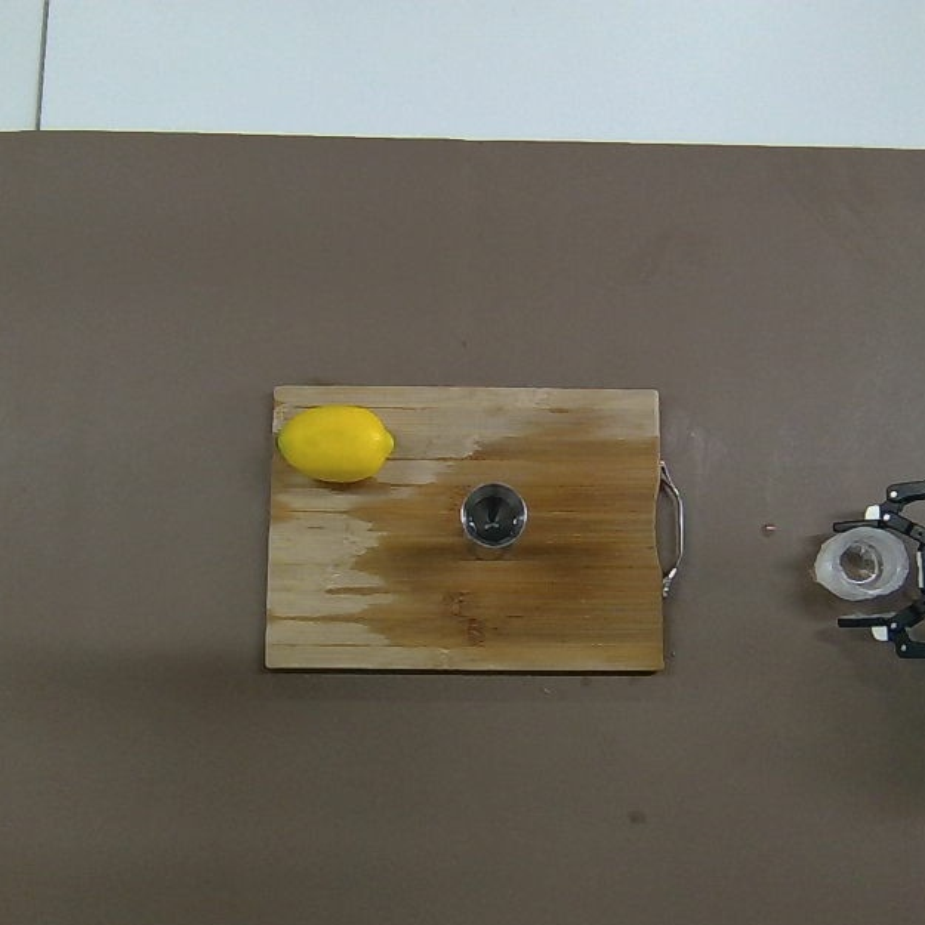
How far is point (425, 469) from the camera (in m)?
0.87
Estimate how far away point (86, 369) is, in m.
0.89
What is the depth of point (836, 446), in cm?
89.5
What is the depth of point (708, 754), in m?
0.85
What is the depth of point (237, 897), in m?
0.84
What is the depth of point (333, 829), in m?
0.85
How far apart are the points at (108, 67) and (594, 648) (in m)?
0.69
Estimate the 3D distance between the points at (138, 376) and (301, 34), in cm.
36.0
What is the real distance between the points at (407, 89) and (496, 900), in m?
0.73
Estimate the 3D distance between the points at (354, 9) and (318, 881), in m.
0.80
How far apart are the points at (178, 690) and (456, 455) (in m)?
0.31
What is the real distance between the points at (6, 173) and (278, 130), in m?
0.25
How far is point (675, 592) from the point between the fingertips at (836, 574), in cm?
13.5
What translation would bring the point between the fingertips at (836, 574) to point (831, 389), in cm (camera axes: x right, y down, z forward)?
1.1, -16.3, 4.3
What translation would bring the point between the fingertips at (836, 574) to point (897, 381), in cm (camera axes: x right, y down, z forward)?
6.9, -17.0, 4.2
